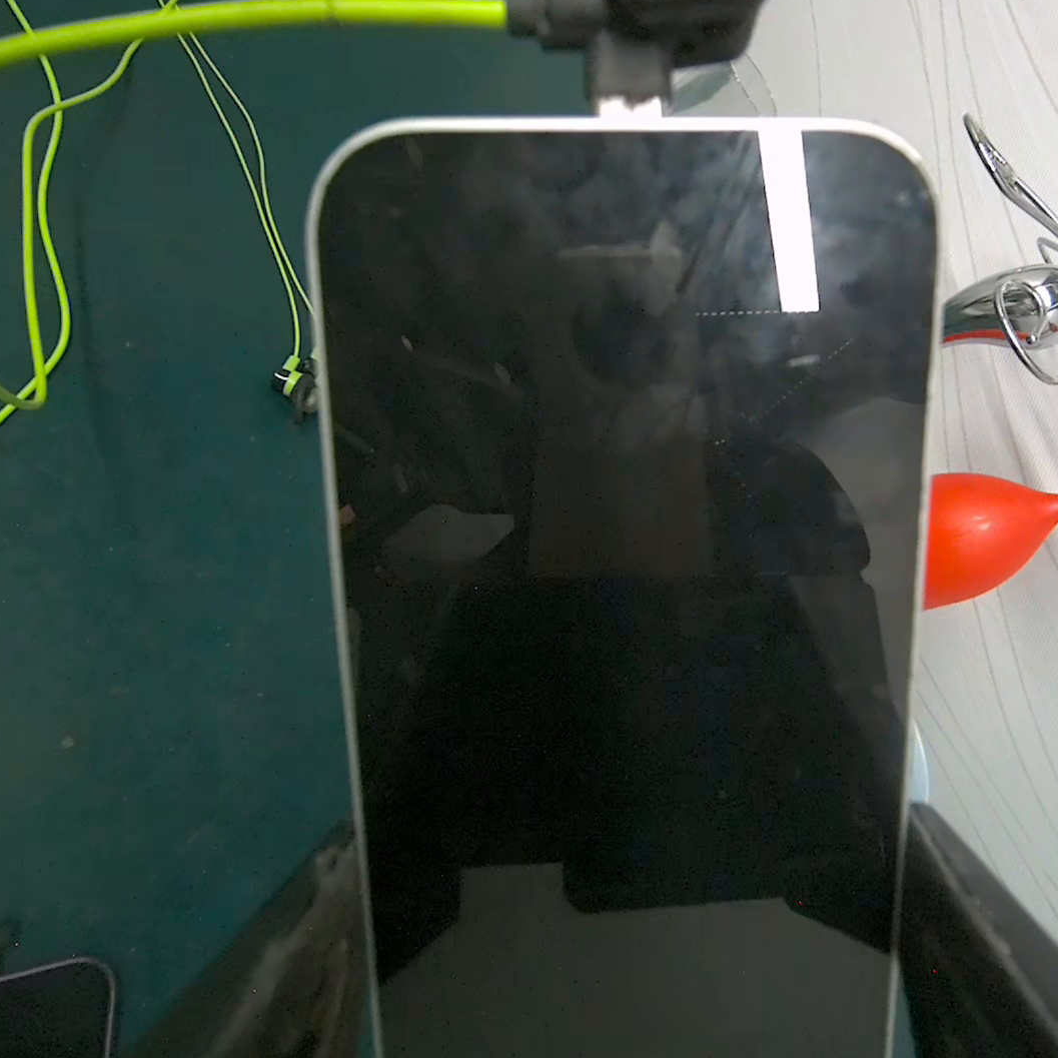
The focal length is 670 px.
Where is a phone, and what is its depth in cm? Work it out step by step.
Location: (632, 329)
Opposite edges: (339, 602), (916, 598)
Apparent size = √((916 - 339)² + (602 - 598)²) = 577 px
Physical size ≈ 7.0 cm
Depth = focal length × physical size / apparent size = 670 × 7.0 / 577 = 8.1 cm
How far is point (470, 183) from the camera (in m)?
0.08
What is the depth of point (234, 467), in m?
0.31
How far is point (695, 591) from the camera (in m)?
0.08
